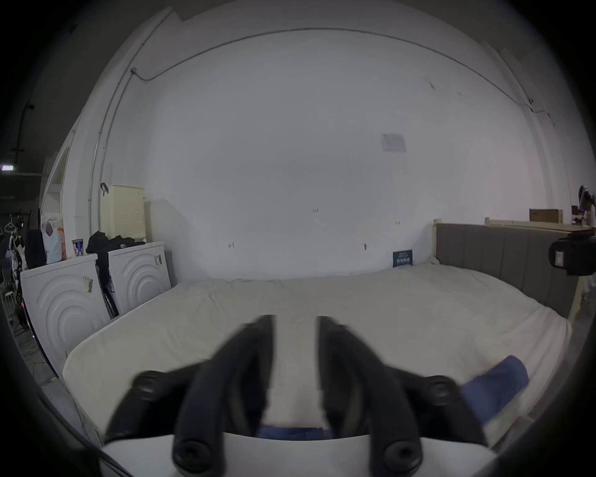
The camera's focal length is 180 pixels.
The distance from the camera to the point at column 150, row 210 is 130.1 cm.
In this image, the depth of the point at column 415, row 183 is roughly 115.3 cm.
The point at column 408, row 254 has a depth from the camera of 120.4 cm.
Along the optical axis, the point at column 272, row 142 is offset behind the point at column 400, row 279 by 27.3 cm.
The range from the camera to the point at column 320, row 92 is 111.8 cm.
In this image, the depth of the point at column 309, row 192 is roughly 121.2 cm.
